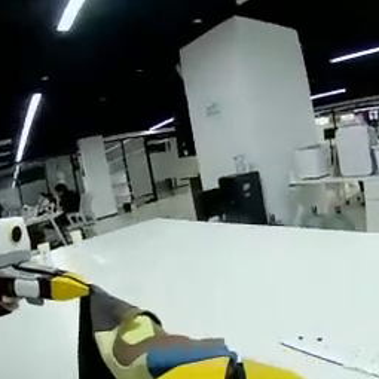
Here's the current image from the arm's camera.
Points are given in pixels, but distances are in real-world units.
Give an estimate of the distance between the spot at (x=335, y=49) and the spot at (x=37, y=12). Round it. about 14 feet
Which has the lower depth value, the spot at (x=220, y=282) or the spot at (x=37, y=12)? the spot at (x=220, y=282)
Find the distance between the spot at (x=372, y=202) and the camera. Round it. about 7 feet
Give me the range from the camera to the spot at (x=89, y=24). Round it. about 9 feet
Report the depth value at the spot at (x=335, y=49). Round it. about 14 feet
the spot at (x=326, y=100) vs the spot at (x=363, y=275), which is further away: the spot at (x=326, y=100)
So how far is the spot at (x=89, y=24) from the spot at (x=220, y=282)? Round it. about 10 feet
